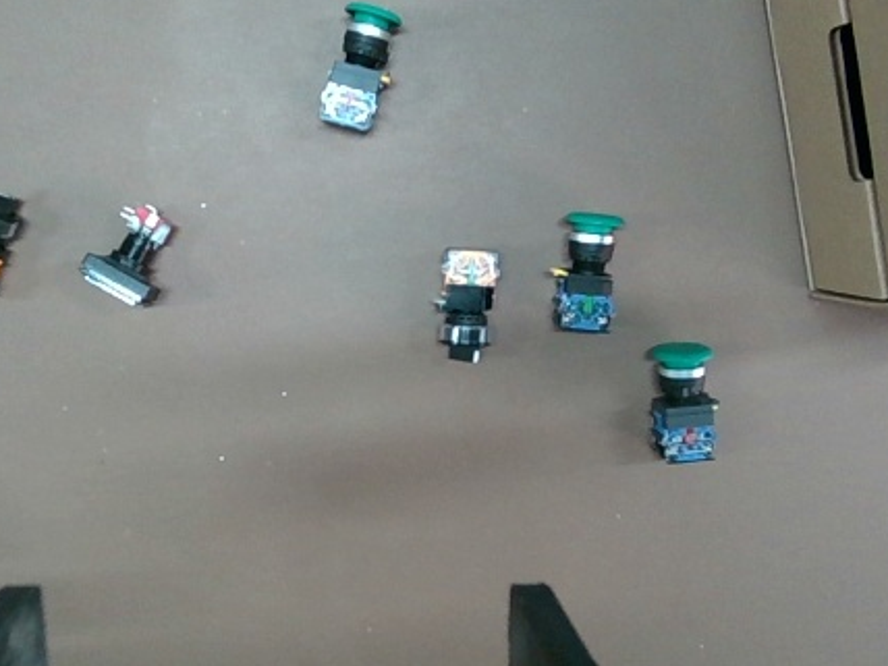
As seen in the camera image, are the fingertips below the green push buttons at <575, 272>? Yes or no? Yes.
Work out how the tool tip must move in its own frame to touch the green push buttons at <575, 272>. 18.1 cm right / 4.8 cm up / 37.9 cm forward.
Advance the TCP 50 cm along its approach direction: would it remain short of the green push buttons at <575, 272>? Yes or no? No.
